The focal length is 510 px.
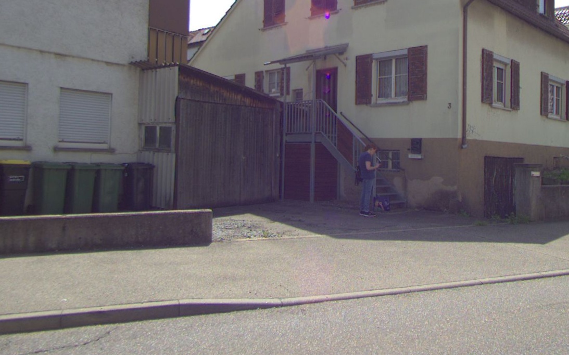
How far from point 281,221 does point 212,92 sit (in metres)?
4.01

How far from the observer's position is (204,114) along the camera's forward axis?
12.7 metres

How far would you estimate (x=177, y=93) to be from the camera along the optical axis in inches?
474

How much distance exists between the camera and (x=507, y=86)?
13828mm

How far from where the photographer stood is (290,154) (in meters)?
14.5

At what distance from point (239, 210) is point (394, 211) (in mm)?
3727

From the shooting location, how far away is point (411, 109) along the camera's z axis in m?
12.8

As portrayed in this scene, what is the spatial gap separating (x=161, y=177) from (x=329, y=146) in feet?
14.1

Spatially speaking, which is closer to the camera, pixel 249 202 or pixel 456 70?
pixel 456 70

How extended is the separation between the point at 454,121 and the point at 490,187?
243 centimetres

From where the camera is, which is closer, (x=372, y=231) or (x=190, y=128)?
(x=372, y=231)

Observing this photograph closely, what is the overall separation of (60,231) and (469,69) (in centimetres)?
971

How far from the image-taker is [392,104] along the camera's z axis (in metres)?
13.2

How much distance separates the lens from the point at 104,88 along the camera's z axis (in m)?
12.3

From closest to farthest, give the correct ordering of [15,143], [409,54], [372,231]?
[372,231] → [15,143] → [409,54]

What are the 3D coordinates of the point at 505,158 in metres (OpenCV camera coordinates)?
(6.08, -0.48, 13.66)

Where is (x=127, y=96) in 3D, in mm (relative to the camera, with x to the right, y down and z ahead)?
(-3807, -1907, 12757)

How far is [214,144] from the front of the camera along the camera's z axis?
513 inches

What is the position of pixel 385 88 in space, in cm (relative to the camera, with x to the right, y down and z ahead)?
(280, -238, 1385)

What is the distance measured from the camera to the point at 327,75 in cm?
1530

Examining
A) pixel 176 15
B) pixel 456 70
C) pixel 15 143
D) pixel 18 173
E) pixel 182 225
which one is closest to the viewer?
pixel 182 225

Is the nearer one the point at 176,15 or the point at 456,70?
the point at 456,70

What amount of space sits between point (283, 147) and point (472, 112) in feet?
17.2
